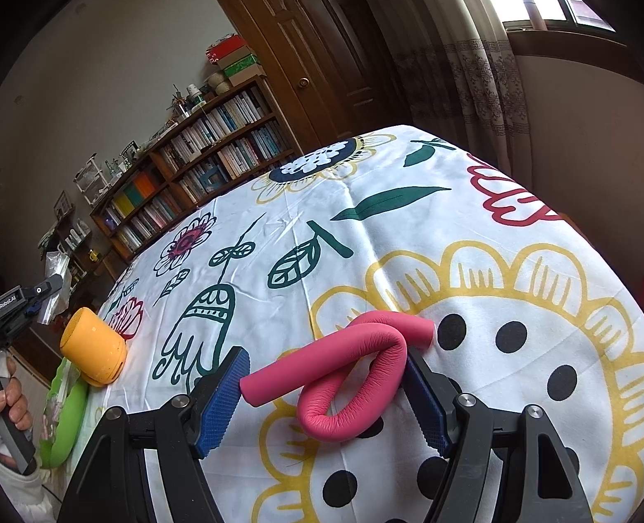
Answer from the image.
**Question:** What's the range from the camera to the flowered tablecloth at (365, 238), in cm?
**Answer:** 19.8

**Question:** In this picture, how far from the camera is the spot at (314, 95), in cm?
**Answer:** 139.3

**Question:** Give me the range from the camera to the spot at (512, 279). Report lengths in cm.
**Answer:** 11.9

**Question:** Depth estimate for the spot at (309, 117), please. Report lengths in cm.
**Answer:** 147.0

